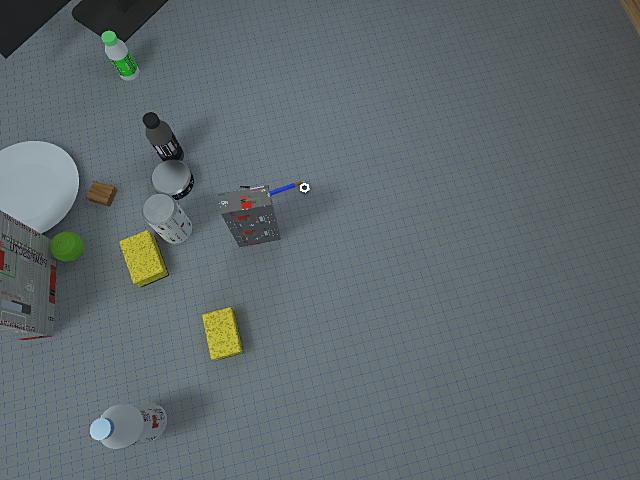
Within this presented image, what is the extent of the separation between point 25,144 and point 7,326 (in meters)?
0.453

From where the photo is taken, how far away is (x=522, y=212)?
1.021 m

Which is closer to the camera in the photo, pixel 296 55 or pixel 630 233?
pixel 630 233

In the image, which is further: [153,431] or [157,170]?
[157,170]

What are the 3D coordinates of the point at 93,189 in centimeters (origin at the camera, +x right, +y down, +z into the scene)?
(-48.2, -10.7, 101.7)

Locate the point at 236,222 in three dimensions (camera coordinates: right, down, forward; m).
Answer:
(-0.151, -0.032, 0.864)

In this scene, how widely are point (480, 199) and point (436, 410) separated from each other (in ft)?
1.467

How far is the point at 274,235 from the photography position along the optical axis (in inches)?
38.17

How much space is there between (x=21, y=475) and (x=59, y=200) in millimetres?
535

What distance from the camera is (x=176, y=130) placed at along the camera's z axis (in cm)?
108.4

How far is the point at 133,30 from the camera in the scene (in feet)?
3.804

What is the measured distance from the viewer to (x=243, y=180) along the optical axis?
1.045 meters

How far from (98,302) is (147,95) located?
48.8cm

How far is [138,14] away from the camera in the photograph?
1173 millimetres

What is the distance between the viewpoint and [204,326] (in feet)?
2.991

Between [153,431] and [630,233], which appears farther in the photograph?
[630,233]

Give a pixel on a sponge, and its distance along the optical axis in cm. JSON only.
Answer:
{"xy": [144, 258], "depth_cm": 94.8}

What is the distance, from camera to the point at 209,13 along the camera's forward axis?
1.186 m
